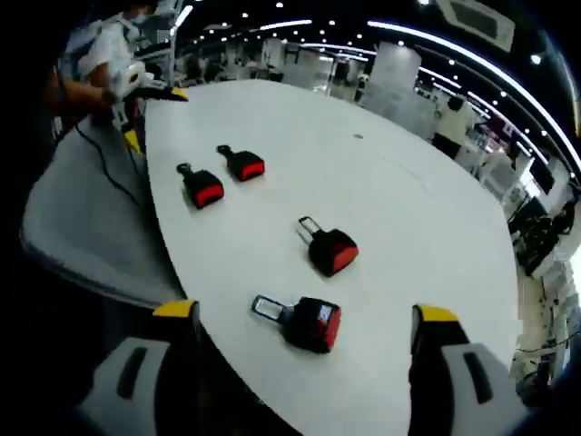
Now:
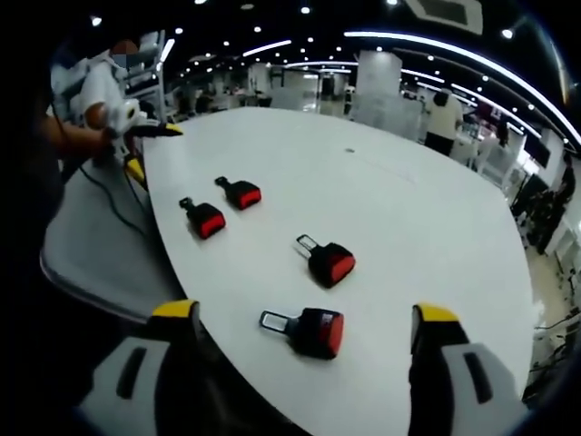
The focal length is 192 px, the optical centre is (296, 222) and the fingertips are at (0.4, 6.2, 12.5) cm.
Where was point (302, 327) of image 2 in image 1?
[297, 316]
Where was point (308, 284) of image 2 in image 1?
[306, 270]
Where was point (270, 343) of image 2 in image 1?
[262, 331]
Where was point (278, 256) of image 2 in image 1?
[276, 236]
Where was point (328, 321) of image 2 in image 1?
[326, 313]
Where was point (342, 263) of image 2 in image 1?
[345, 253]
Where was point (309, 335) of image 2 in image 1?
[303, 326]
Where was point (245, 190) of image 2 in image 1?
[248, 161]
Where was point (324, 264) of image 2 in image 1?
[327, 252]
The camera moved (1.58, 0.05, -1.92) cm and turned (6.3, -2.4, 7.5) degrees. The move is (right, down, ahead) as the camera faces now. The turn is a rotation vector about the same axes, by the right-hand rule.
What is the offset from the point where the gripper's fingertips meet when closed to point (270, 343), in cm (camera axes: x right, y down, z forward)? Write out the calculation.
Same point in image 1: (262, 331)
Lens distortion: too large to triangulate
Depth ≈ 17.6 cm
Right of the camera ≈ -2.8 cm
Down from the camera ≈ 13.0 cm
From the fingertips = (right, down, depth) - fingertips = (-2.8, 13.0, 17.6) - (0.4, 6.2, 12.5) = (-3.2, 6.8, 5.1) cm
Would closing now pinch that exact spot? no
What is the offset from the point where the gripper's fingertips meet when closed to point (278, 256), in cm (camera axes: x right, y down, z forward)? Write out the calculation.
Same point in image 1: (276, 236)
Lens distortion: small
Corrected for the turn = (276, 236) rotated by (-6.3, 2.4, -7.5) degrees = (287, 259)
Parallax in x = 287 - 278 = 9 px, too small to triangulate
Depth ≈ 27.0 cm
Right of the camera = (x - centre x) · depth / focal length = (278 - 296) · 27.0 / 192 = -2.5 cm
Down from the camera = (y - centre y) · depth / focal length = (256 - 222) · 27.0 / 192 = 4.8 cm
From the fingertips = (right, down, depth) - fingertips = (-2.5, 4.8, 27.0) - (0.4, 6.2, 12.5) = (-2.9, -1.4, 14.5) cm
Would closing now pinch that exact spot? no
